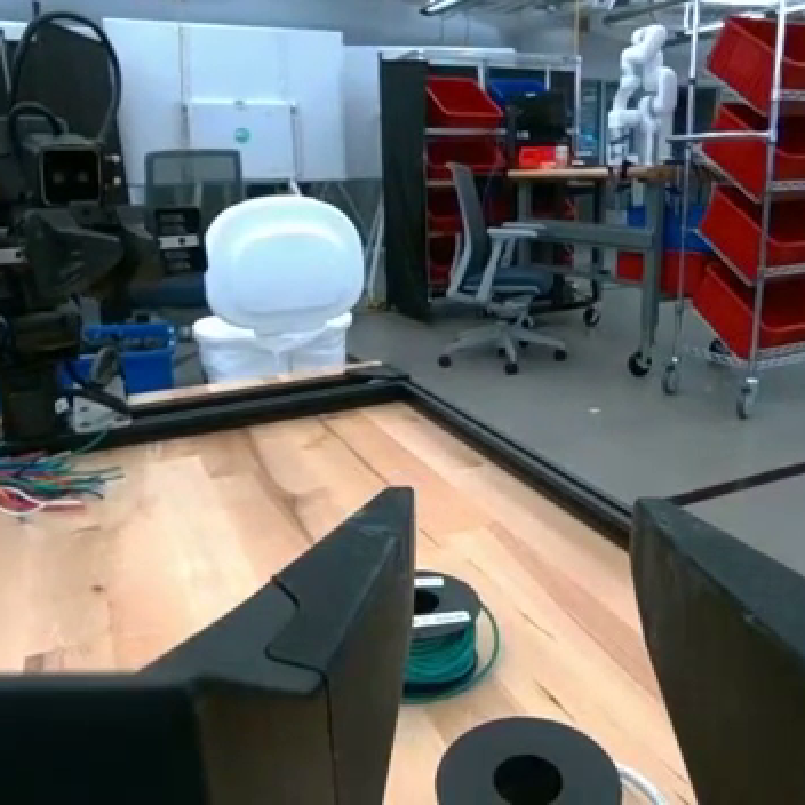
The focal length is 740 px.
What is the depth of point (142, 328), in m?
2.292
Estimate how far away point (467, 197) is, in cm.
371.0
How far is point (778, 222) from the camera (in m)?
2.998
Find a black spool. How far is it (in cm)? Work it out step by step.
Pixel: (524, 760)
Opposite edges: (442, 761), (611, 761)
Size in the image = 611 − 442 = 169 px
True size ≈ 6.4 cm
Depth = focal length × true size / size in the image = 740 × 6.4 / 169 = 28.0 cm
